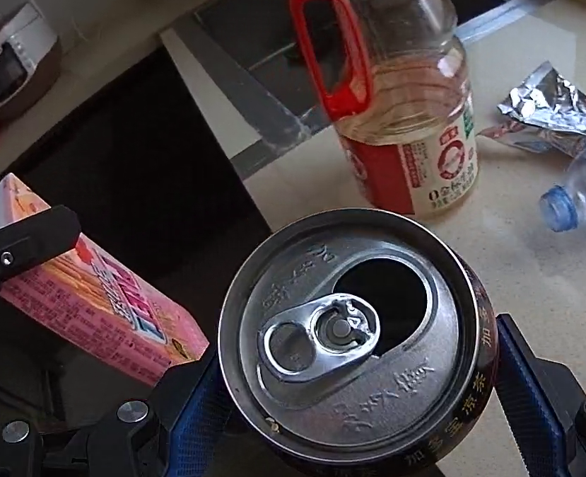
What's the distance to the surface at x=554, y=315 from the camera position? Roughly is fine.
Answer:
0.25 metres
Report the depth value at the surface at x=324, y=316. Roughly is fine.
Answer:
0.09 metres
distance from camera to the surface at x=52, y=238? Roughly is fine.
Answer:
0.15 metres
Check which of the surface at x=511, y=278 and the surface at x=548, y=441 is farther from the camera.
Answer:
the surface at x=511, y=278
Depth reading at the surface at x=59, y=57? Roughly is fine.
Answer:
1.04 metres
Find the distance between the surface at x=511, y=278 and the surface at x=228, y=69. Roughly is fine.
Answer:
0.51 metres
